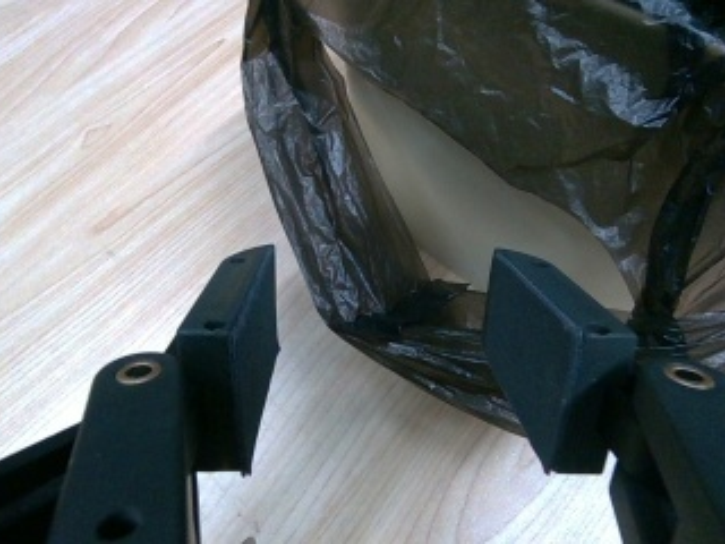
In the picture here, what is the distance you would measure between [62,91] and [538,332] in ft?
1.080

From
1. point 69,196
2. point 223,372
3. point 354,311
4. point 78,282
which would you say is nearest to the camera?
point 223,372

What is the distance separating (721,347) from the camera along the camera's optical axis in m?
0.123

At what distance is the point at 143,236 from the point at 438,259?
0.487 ft

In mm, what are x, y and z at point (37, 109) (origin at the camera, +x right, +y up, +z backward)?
(-201, 100, -292)

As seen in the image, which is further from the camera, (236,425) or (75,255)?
(75,255)

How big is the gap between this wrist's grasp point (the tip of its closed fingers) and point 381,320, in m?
0.047

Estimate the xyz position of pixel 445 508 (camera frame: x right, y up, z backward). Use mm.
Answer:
(31, -90, -187)

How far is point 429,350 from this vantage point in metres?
0.148

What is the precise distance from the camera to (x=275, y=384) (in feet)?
0.690

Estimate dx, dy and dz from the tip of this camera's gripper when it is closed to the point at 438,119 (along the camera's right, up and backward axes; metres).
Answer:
(0.015, 0.046, -0.012)

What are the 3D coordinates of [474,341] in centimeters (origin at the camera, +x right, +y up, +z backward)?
(3.3, -2.0, -14.6)

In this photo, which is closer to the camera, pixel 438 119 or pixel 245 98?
pixel 438 119

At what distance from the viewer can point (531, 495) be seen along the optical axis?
7.43 inches

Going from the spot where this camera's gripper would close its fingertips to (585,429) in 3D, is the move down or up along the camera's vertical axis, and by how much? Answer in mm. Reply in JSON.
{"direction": "down", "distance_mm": 17}

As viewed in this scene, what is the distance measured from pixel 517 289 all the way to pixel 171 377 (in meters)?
0.062

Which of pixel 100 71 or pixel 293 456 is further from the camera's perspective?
pixel 100 71

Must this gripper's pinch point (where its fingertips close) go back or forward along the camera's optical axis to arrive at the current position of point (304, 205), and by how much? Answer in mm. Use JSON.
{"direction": "forward", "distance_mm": 49}

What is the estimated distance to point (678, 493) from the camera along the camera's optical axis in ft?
0.187

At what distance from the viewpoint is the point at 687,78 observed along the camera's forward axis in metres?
0.095

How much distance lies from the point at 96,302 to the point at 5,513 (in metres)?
0.190

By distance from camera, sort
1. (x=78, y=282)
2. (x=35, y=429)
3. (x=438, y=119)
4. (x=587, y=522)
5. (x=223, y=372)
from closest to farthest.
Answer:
1. (x=223, y=372)
2. (x=438, y=119)
3. (x=587, y=522)
4. (x=35, y=429)
5. (x=78, y=282)

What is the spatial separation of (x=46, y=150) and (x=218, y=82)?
0.355ft

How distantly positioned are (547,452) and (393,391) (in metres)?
0.128

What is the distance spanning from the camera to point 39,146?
10.94 inches

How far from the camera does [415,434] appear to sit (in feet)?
0.655

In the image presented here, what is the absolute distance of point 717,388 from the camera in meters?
0.068
